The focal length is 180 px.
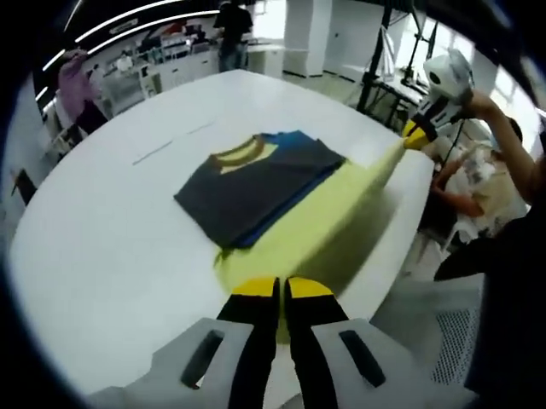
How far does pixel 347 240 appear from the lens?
27.3 centimetres

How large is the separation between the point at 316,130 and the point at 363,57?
14.730 feet

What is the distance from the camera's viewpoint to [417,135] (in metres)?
0.214

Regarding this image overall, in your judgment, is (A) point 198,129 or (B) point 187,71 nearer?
(A) point 198,129

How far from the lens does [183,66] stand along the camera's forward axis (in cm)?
152.1

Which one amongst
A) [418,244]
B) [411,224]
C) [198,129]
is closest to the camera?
[411,224]

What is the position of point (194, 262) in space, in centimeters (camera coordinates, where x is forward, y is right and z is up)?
(23.3, -12.5, -9.2)

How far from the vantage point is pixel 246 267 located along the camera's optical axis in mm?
232

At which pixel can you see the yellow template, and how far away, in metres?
(294, 234), 0.261 metres

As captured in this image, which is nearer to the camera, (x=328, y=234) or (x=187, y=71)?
(x=328, y=234)

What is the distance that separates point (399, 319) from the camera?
0.166m

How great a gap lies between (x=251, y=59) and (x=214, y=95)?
243.2cm

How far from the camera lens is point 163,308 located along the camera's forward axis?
0.183 meters

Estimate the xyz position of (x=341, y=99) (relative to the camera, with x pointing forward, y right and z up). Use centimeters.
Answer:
(271.5, 108.7, 178.8)

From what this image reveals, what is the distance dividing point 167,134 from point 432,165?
84.5cm

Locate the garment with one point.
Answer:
[255, 175]

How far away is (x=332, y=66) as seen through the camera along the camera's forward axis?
367.1 centimetres

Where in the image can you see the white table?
(111, 247)

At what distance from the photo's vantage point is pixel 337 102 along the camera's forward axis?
0.630 m

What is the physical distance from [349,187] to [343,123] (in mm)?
305
